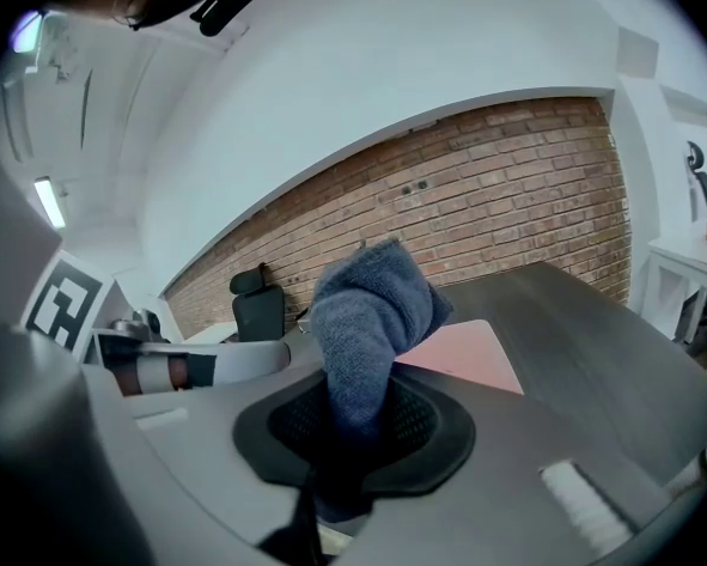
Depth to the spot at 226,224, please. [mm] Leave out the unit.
987
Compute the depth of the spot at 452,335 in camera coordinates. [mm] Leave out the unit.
444
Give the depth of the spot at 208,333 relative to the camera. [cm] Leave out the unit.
146.8
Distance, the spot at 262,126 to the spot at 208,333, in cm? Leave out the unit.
176.8
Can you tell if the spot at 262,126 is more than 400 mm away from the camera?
Yes
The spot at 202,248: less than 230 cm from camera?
Yes
